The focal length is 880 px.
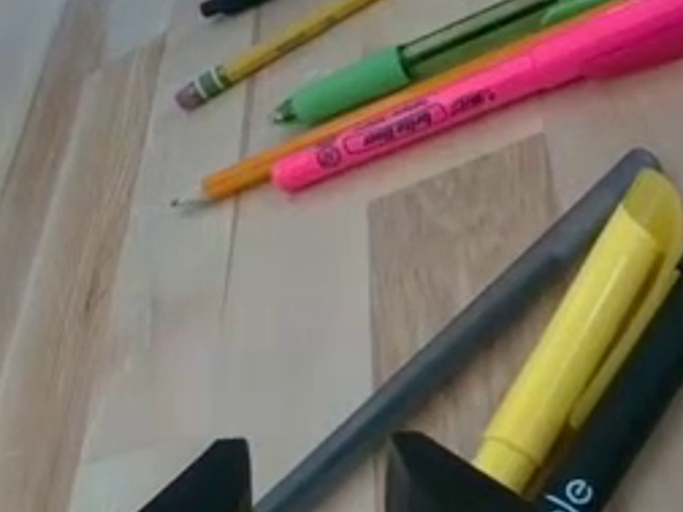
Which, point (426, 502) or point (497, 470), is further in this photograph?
point (497, 470)

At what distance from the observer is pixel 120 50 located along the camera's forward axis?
0.37 metres

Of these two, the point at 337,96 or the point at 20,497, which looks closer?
the point at 20,497

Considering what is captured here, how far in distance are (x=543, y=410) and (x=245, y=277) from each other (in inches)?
4.03

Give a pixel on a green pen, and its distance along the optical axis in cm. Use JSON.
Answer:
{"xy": [537, 14], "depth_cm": 23.4}

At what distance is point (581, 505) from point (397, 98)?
13.2 cm

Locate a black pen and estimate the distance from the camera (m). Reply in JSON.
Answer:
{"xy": [668, 358], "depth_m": 0.154}

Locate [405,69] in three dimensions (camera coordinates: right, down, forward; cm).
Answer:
(1.6, -5.0, 24.6)

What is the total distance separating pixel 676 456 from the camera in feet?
0.49

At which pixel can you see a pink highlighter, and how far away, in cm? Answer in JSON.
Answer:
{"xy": [562, 60], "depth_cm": 21.4}

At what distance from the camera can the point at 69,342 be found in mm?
260

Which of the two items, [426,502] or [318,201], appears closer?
[426,502]

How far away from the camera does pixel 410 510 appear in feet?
0.30

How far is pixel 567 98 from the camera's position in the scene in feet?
0.71

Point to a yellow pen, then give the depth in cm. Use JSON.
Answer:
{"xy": [562, 372], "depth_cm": 16.0}

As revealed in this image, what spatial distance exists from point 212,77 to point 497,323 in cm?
16.0

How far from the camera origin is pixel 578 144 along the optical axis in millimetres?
206

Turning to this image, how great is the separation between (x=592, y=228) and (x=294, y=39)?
0.473 feet

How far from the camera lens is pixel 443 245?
0.21m

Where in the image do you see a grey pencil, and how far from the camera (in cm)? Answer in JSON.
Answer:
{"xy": [440, 356], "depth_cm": 18.3}

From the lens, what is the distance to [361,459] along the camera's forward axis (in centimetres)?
18.0

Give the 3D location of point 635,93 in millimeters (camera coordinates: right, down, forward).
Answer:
(65, -36, 208)
